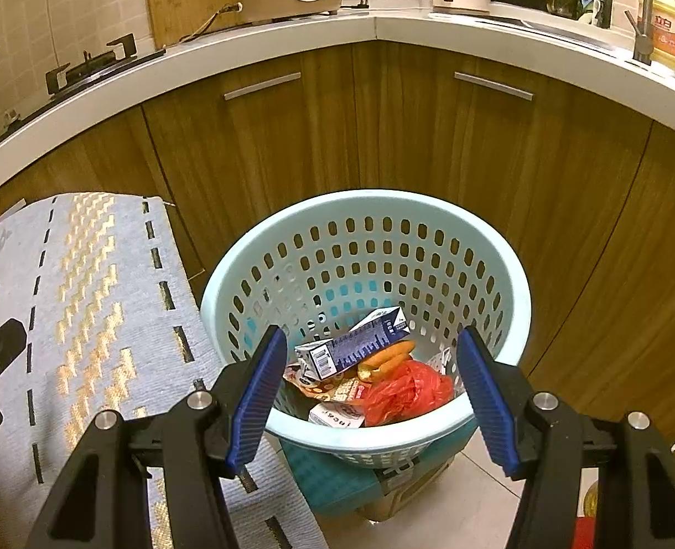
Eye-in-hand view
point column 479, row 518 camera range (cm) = 61.1
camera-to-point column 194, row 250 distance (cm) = 59.8
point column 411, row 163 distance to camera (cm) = 68.0
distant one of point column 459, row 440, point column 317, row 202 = point column 459, row 440
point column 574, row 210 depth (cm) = 42.1
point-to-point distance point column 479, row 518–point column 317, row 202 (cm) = 79.2
